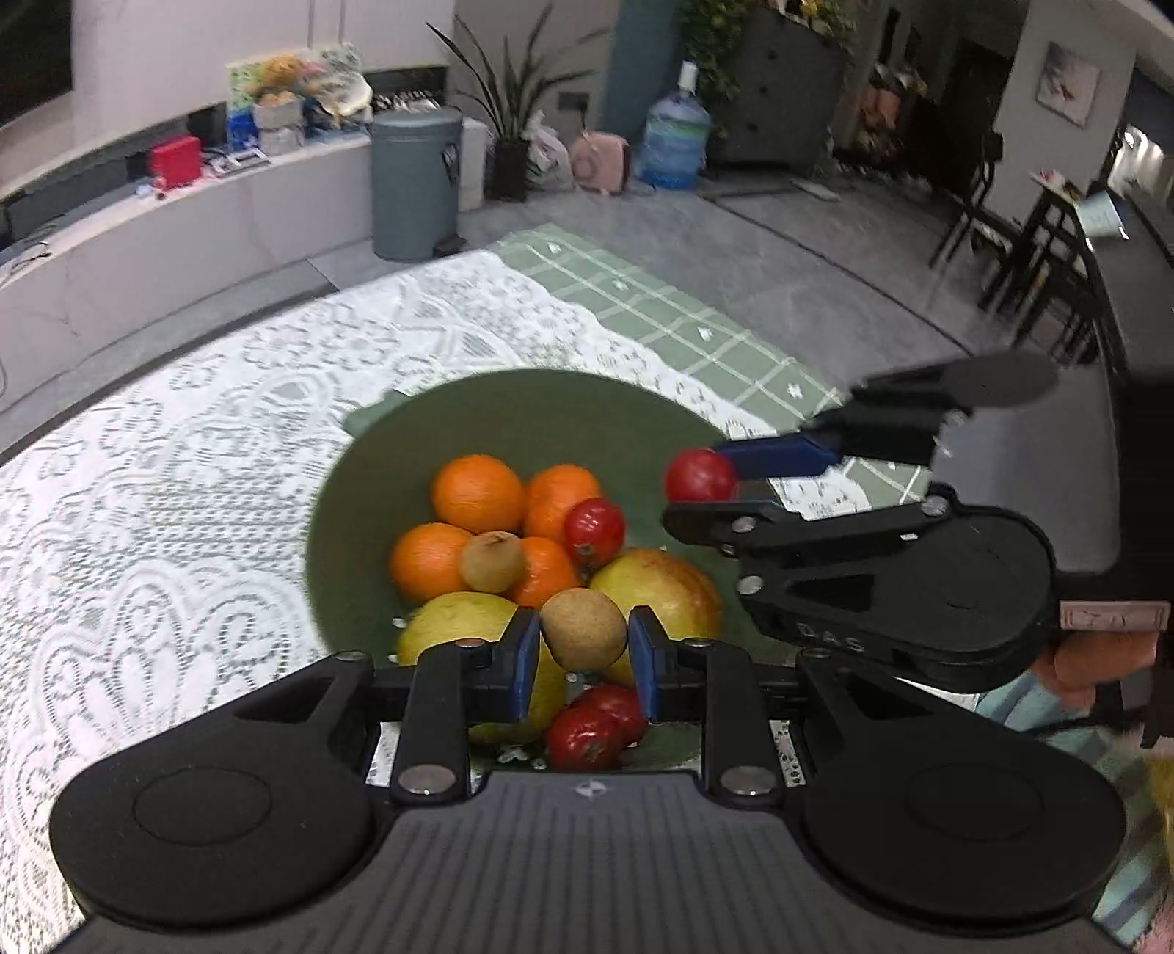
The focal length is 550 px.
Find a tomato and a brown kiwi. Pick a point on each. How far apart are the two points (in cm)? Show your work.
Tomato: pixel (699, 475), depth ≈ 20.8 cm
Brown kiwi: pixel (584, 630), depth ≈ 14.9 cm
Difference in the image plane ≈ 6.2 cm
Depth difference = 20.8 - 14.9 = 5.9 cm
Distance = √(difference in the image plane² + depth difference²) = √(6.2² + 5.9²) = 8.6 cm
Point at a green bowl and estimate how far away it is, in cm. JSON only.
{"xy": [529, 412], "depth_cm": 27.3}
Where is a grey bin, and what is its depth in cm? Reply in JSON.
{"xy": [415, 188], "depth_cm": 118.6}
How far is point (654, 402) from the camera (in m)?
0.27
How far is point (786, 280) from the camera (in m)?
1.62
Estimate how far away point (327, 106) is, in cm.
115.2
